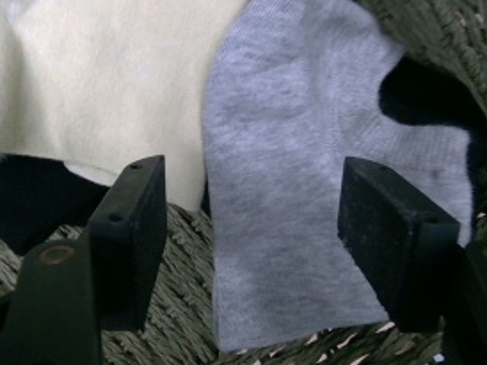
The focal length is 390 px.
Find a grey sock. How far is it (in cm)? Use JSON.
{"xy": [308, 56], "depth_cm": 11.6}
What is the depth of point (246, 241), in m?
0.121
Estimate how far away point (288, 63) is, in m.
0.112
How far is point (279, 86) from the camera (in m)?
0.113
